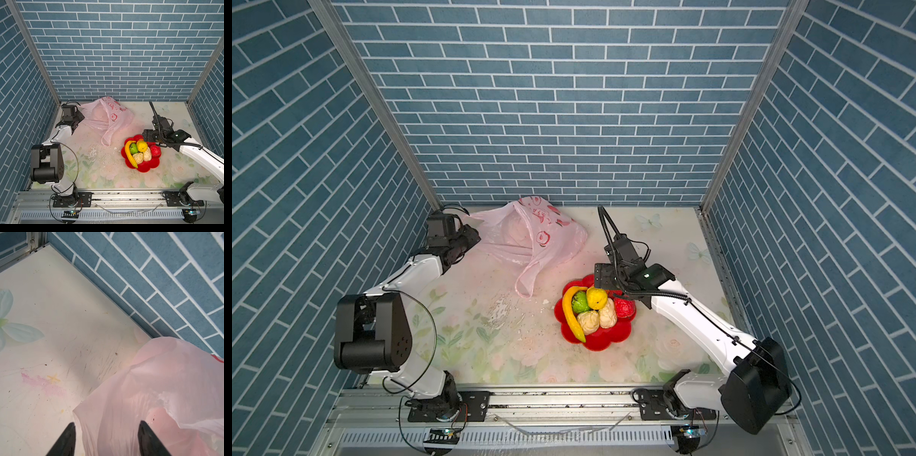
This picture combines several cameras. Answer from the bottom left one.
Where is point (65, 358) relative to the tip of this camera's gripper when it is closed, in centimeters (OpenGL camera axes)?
(-8.7, 3.1, -15.1)

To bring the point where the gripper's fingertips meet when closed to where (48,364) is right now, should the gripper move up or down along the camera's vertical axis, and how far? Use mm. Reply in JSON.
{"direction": "up", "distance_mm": 22}

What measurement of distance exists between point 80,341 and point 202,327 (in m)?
0.320

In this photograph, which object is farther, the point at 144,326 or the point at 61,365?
the point at 144,326

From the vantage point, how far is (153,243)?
0.890 ft

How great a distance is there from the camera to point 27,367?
7.98 inches

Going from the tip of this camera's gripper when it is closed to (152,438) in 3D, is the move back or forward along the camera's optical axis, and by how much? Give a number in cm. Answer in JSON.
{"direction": "back", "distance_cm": 1.9}

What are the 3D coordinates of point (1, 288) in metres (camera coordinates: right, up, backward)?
(-0.203, 0.094, -0.229)

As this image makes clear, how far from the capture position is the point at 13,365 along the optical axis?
0.194 metres

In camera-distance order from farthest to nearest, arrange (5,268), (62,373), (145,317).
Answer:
(145,317) → (5,268) → (62,373)

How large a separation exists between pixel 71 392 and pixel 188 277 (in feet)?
1.072

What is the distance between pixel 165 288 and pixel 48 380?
321 mm

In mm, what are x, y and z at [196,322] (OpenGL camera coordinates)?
(222, 50, -346)

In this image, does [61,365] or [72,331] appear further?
[72,331]

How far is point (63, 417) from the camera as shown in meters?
0.202

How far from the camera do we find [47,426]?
186 millimetres

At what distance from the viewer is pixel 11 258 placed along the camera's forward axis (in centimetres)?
30.5

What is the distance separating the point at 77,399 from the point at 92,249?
32.9cm

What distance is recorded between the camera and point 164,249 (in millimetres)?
271

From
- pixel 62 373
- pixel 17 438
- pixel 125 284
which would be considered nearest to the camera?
pixel 17 438

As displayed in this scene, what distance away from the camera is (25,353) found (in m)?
0.209

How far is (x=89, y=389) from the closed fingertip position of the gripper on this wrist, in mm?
161

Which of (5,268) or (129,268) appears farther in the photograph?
(129,268)

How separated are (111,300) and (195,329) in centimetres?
24.7

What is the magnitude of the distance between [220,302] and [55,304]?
362mm

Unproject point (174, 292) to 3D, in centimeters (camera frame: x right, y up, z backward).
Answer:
(14.8, 11.4, -31.8)

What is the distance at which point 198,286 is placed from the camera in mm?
292
